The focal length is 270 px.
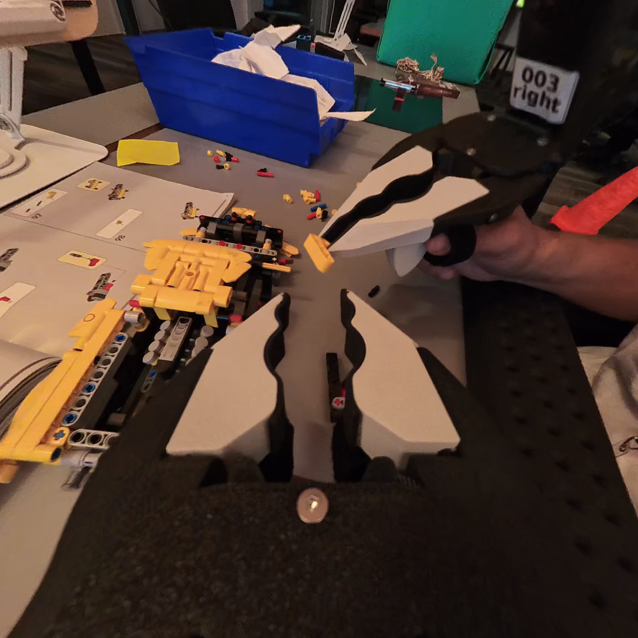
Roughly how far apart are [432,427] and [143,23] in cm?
569.6

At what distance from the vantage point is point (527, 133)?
6.81 inches

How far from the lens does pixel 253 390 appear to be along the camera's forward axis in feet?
0.26

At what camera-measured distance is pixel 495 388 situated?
0.672 ft

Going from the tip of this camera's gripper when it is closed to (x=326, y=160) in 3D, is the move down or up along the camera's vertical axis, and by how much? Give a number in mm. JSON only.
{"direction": "up", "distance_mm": 253}

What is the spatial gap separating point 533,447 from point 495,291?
0.15 metres

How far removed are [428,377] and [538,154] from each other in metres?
0.17

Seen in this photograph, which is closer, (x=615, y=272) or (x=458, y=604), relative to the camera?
(x=458, y=604)

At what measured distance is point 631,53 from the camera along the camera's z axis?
2.473 feet

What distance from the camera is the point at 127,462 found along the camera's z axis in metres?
0.06

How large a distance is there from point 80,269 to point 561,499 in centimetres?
39.9

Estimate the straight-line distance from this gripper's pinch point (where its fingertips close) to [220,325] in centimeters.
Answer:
7.6

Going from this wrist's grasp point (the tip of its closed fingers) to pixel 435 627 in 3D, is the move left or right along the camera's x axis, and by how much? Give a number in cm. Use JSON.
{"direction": "right", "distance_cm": 1.6}

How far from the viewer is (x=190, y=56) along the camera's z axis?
1.157 feet

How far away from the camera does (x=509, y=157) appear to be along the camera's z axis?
164 mm

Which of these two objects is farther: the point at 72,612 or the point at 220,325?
the point at 220,325

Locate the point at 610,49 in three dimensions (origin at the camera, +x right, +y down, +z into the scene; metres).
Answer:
(0.141, -0.130, 0.130)

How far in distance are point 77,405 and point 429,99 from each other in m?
1.08

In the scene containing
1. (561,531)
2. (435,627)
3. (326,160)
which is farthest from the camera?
(326,160)

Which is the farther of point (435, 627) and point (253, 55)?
point (253, 55)

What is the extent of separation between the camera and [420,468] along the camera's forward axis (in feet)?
0.20

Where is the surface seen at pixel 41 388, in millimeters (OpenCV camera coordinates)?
(-146, 37, 141)

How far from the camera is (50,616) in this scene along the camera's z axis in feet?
0.13

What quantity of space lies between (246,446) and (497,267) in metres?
0.26

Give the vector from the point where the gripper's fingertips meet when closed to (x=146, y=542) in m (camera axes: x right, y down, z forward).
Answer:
(-0.029, 0.052, -0.108)

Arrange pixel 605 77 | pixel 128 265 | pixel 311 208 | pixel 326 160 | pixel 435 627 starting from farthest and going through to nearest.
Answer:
pixel 605 77
pixel 326 160
pixel 311 208
pixel 128 265
pixel 435 627

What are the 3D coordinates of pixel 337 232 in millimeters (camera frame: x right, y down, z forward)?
(12, -55, 171)
